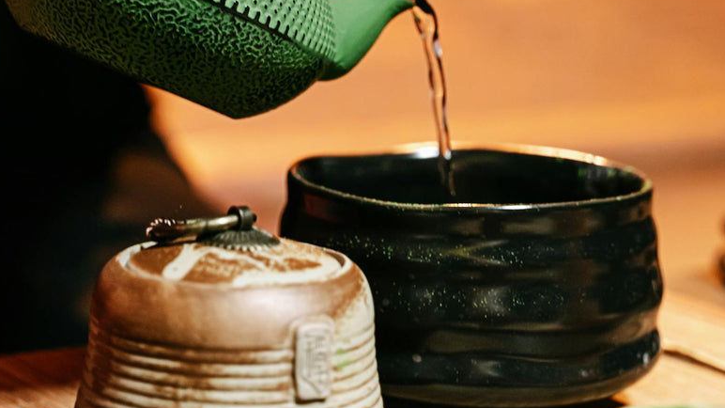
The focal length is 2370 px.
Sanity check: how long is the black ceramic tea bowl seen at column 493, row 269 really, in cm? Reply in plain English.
My estimate is 13.7 centimeters.
